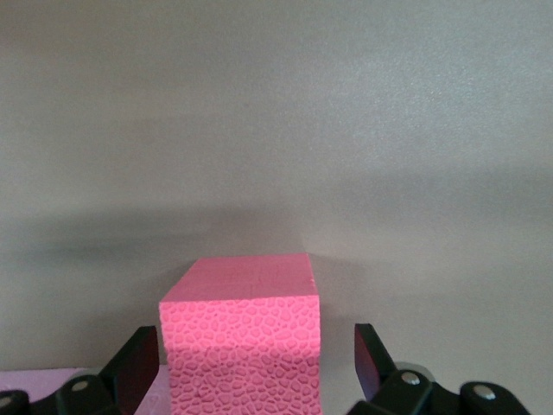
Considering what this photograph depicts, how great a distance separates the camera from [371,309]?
0.187 metres

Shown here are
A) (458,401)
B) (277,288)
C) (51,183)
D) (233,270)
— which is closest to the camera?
(458,401)

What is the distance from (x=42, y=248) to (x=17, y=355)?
2.65 inches

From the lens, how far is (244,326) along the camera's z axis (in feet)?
0.392

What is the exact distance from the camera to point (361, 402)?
8.7 cm

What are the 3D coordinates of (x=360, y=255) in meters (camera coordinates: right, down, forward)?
(0.045, 0.025, 0.183)

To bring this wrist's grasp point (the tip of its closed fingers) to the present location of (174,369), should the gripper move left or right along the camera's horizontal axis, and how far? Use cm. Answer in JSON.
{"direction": "left", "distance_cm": 2.7}

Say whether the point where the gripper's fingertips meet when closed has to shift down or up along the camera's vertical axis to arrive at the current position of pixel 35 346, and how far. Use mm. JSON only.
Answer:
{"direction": "down", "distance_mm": 20}

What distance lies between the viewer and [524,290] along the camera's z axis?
0.604ft

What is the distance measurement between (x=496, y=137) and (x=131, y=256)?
8.08 inches

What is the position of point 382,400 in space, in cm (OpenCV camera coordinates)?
(2.9, 5.3, 9.2)

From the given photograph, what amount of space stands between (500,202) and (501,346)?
3.25 inches

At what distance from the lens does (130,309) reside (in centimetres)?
18.7

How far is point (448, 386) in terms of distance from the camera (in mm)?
192

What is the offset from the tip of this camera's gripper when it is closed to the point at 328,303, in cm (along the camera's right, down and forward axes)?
(3.9, -0.7, 2.3)

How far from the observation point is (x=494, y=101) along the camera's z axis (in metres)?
0.171

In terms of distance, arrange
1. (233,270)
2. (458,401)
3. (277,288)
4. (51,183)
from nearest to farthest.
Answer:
(458,401), (277,288), (233,270), (51,183)

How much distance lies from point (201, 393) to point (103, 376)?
3.5 centimetres

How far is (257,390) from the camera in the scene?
122mm

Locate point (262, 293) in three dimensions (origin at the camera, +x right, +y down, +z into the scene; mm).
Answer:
(-6, 31, 123)

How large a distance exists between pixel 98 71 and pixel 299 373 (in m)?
0.173

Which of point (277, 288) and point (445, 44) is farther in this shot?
point (445, 44)

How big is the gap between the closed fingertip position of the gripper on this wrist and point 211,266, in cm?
3.8

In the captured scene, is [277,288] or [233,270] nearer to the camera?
[277,288]

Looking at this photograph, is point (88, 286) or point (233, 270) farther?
point (88, 286)

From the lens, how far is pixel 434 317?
18.7cm

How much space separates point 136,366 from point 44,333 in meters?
0.106
